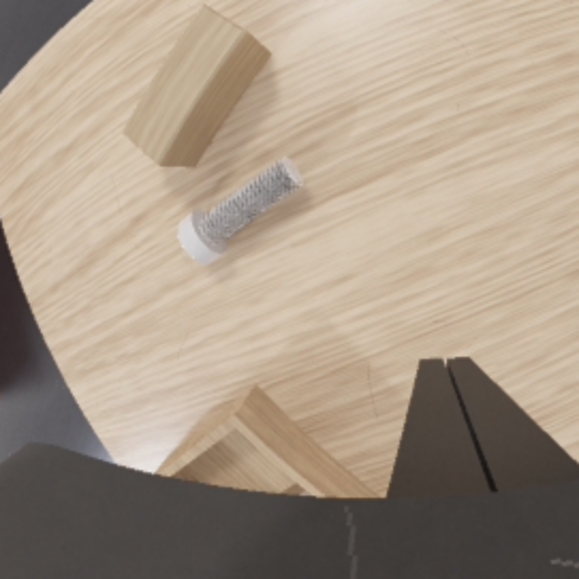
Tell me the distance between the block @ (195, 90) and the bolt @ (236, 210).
It's about 5.6 centimetres.
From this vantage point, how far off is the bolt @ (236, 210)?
18.0 centimetres from the camera.
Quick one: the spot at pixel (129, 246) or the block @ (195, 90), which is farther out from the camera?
I'd go with the spot at pixel (129, 246).
